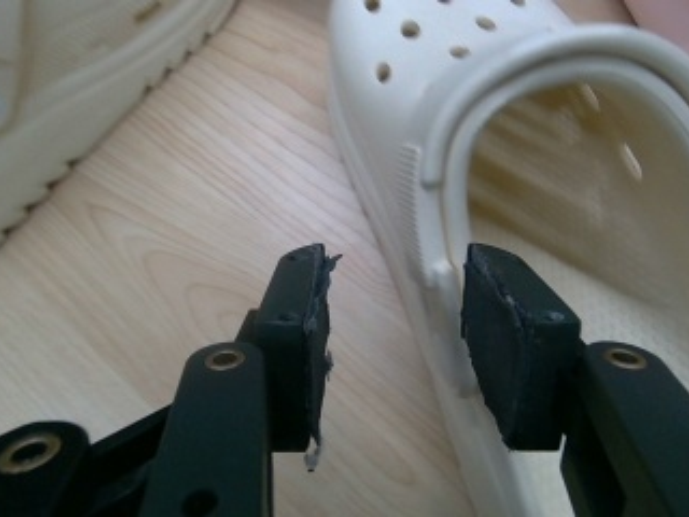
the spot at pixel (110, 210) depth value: 24 cm
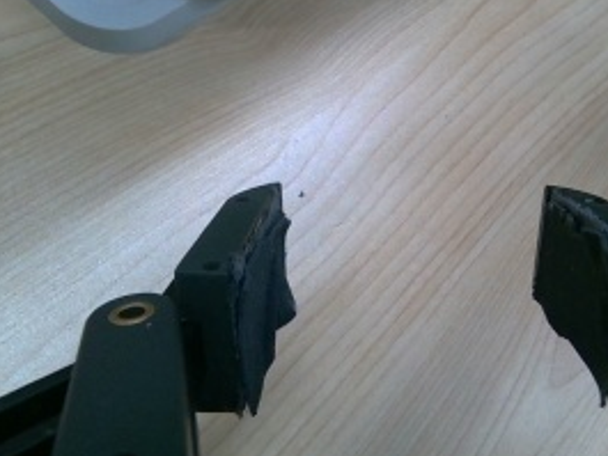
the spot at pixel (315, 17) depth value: 20 cm
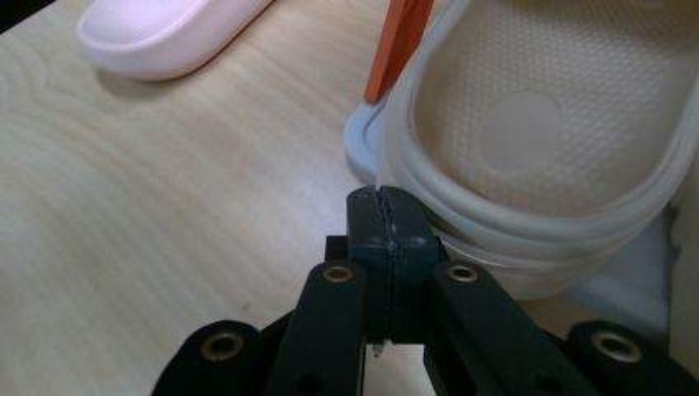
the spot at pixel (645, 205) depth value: 8 cm
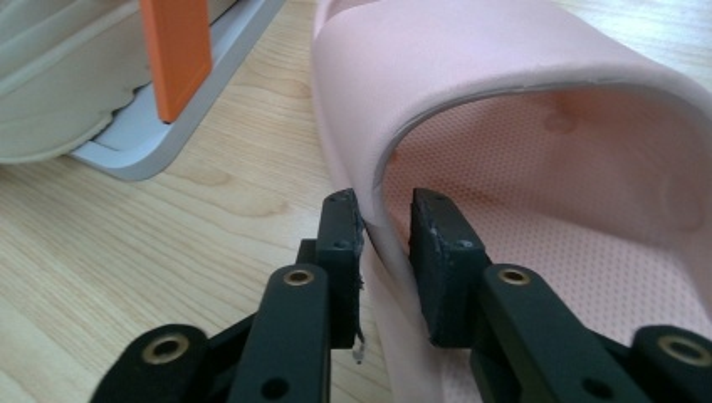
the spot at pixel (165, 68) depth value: 16 cm
